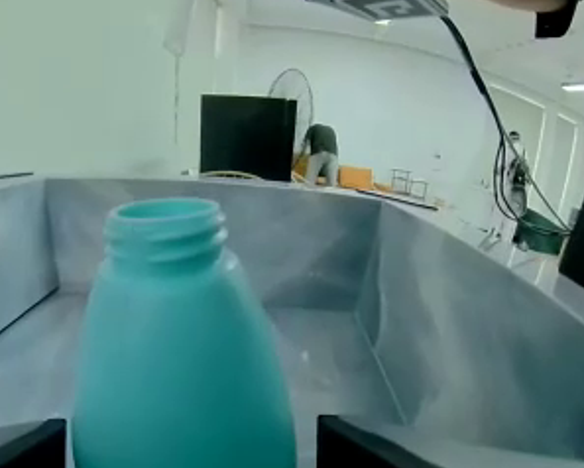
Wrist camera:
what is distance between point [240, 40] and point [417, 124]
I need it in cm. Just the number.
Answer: 262.6
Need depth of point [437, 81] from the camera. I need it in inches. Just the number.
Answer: 160.0
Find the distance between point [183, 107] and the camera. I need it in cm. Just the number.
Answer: 205.6
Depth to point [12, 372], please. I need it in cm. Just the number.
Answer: 14.0
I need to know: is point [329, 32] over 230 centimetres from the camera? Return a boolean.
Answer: true
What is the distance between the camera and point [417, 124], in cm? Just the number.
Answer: 412.7
